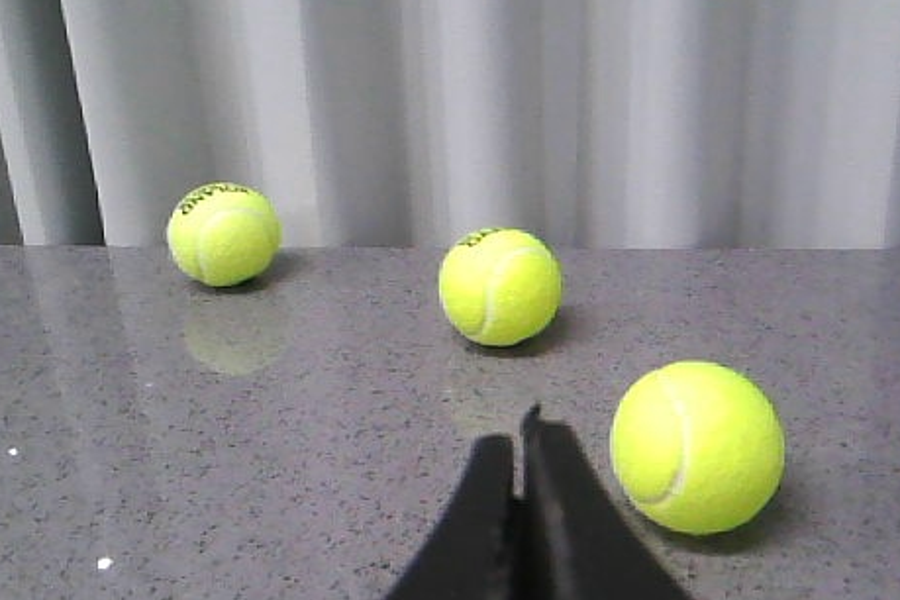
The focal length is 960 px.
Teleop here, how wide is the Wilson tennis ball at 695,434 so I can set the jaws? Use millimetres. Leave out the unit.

66

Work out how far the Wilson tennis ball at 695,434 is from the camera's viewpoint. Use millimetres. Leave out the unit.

359

